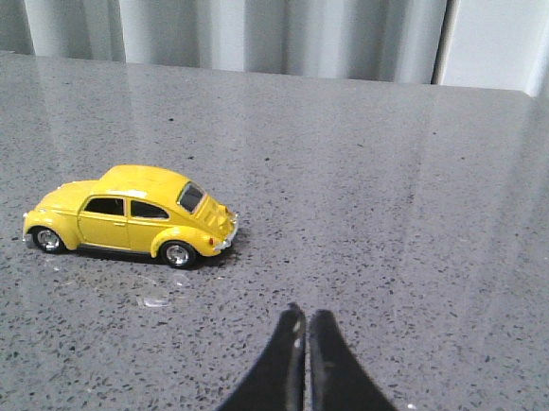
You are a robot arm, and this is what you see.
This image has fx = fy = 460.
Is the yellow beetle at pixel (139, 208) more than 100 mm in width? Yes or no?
No.

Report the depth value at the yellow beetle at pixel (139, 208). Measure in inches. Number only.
9.2

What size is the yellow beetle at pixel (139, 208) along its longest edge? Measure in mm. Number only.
104

